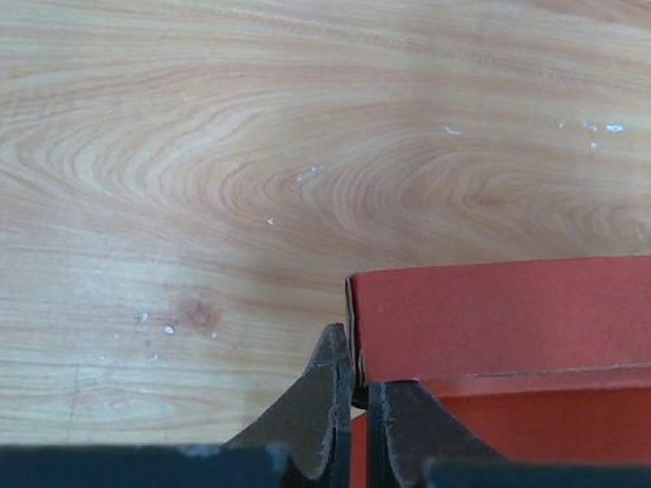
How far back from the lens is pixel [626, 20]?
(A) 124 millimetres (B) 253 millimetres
(B) 253 millimetres
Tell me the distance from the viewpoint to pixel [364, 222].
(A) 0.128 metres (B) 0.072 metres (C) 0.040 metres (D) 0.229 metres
(D) 0.229 metres
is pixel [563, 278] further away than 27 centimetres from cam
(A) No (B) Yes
(A) No
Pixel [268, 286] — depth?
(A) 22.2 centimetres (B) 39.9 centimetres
(A) 22.2 centimetres
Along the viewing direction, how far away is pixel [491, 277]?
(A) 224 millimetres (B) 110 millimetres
(B) 110 millimetres
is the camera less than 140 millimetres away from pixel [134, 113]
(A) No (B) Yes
(A) No
